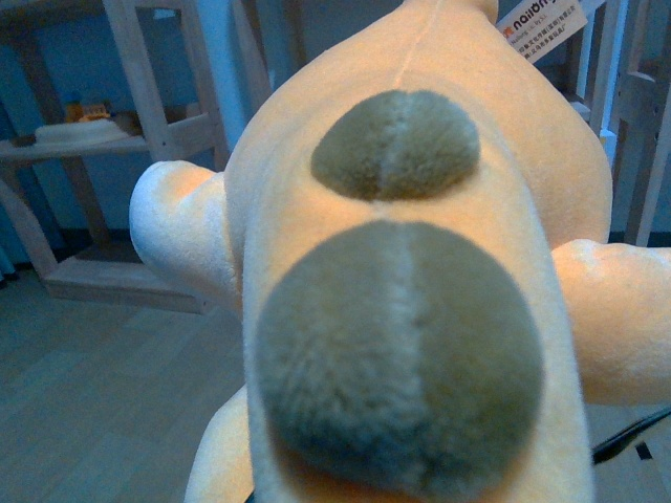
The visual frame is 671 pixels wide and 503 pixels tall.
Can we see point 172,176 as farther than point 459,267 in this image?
Yes

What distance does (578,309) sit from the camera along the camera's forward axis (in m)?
0.092

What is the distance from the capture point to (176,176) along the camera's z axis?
0.132 m

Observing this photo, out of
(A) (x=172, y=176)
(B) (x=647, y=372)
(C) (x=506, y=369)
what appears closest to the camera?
(C) (x=506, y=369)

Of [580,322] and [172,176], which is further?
[172,176]

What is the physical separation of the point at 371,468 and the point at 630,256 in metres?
0.080

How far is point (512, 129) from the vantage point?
0.319 ft

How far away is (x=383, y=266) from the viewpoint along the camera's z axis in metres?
0.062

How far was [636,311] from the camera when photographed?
88mm

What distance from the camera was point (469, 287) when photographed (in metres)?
0.062

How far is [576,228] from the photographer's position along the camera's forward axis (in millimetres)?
106

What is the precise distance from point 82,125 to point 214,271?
3.870 ft

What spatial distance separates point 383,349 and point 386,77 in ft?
0.224

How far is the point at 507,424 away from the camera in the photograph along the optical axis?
5.6cm

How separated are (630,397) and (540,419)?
0.160ft

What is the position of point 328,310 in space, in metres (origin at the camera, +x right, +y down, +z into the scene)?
(-0.001, 0.008, 0.061)

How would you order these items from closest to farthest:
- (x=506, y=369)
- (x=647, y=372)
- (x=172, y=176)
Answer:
(x=506, y=369) < (x=647, y=372) < (x=172, y=176)

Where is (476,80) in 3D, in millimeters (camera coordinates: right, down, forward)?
(35, -44, 104)

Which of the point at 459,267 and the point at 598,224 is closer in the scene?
the point at 459,267

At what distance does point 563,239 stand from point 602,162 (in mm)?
31

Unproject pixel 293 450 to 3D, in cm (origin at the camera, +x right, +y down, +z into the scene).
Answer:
(-0.6, 2.8, 6.0)

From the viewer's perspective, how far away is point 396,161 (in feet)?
0.212
